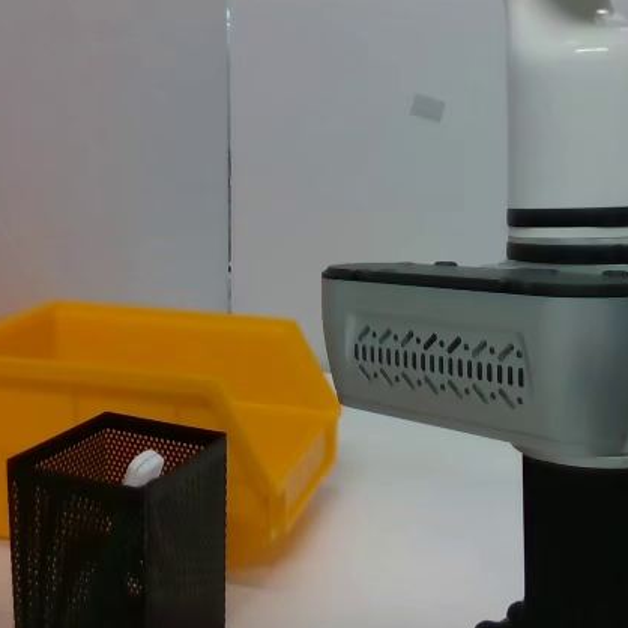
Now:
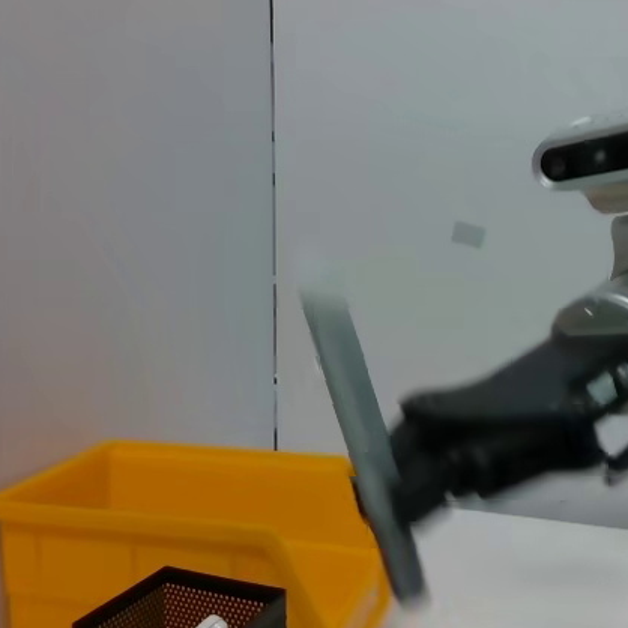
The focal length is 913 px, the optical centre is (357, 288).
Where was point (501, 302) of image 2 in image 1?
[458, 178]
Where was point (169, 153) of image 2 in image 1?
[114, 6]
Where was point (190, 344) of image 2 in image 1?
[139, 211]
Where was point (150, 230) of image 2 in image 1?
[95, 87]
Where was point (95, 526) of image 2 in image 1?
[36, 376]
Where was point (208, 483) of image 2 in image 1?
[155, 343]
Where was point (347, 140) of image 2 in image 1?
[305, 4]
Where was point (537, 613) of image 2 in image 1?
[478, 474]
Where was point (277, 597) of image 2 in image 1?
[216, 439]
